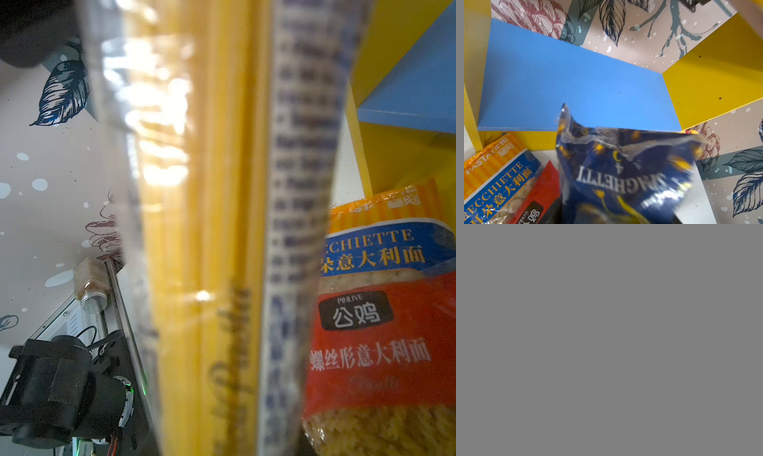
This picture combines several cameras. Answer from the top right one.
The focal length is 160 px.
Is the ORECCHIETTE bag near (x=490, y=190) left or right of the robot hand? Left, judging by the image.
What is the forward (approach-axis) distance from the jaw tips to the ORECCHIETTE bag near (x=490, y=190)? 0.123 m from the fingertips.
